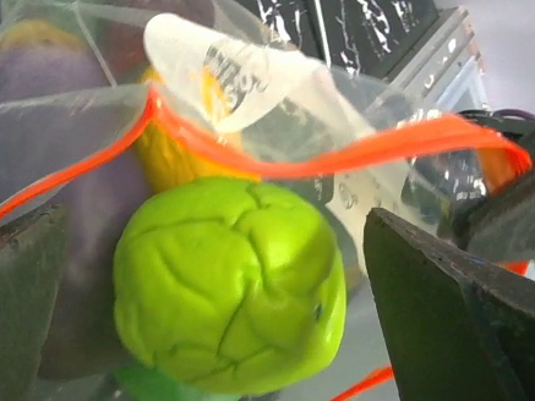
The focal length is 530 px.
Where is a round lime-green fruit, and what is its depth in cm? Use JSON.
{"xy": [229, 262], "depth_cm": 14.4}
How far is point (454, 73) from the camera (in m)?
0.63
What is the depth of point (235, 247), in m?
0.14
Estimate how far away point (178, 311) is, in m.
0.15
